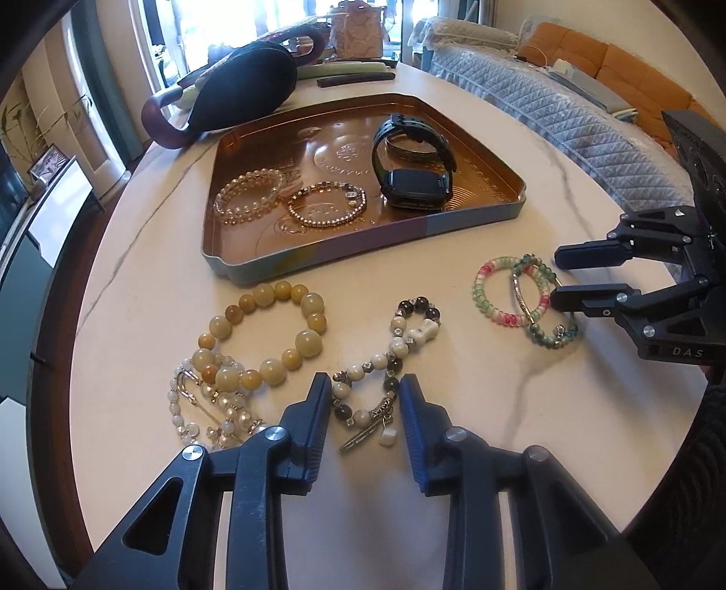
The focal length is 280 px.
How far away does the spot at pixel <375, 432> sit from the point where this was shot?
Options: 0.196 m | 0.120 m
0.120 m
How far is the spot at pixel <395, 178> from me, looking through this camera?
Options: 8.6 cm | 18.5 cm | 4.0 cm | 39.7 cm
18.5 cm
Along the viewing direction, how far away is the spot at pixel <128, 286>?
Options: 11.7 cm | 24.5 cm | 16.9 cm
16.9 cm
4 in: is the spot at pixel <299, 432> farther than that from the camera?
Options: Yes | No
No
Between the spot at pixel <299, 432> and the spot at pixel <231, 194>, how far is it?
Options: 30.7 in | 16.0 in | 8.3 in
8.3 in
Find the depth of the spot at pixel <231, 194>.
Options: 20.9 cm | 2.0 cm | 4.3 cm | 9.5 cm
20.9 cm
